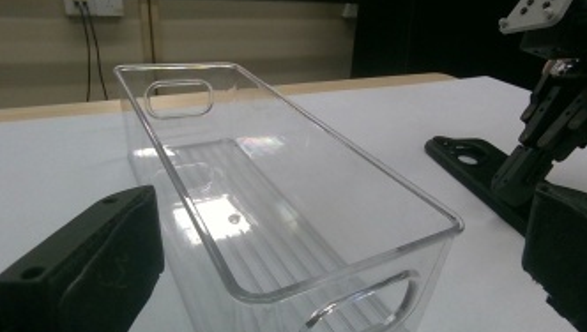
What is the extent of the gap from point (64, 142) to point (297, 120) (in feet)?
0.723

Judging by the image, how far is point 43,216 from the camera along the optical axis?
0.255 metres

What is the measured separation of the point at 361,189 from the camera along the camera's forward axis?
207 millimetres

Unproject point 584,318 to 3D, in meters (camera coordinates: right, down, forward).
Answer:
(0.057, 0.030, 0.072)

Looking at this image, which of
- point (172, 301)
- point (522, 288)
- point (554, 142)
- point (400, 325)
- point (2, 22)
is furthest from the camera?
point (2, 22)

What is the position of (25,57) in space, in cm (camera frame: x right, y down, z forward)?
(-86.0, -34.9, 125.8)

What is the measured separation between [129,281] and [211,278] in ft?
0.181

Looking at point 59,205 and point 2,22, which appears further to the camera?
point 2,22

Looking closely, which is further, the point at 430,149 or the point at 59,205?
the point at 430,149

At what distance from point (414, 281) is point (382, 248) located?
0.047 meters

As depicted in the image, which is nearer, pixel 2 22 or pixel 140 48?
pixel 2 22

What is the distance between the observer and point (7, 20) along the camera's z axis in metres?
1.193

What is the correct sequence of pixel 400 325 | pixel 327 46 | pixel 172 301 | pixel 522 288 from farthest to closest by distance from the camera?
pixel 327 46 > pixel 522 288 > pixel 172 301 > pixel 400 325

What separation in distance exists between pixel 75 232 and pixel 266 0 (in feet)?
5.673

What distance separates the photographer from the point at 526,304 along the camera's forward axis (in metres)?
0.216

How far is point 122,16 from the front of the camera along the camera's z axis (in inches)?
53.47

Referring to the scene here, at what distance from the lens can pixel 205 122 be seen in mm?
349

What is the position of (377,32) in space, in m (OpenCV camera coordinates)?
(0.330, -0.522, 1.502)

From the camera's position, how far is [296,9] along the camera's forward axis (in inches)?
68.34

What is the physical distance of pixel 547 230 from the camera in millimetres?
80

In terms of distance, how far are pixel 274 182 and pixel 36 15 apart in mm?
1302

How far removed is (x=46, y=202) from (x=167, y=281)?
118mm

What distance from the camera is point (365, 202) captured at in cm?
20.7
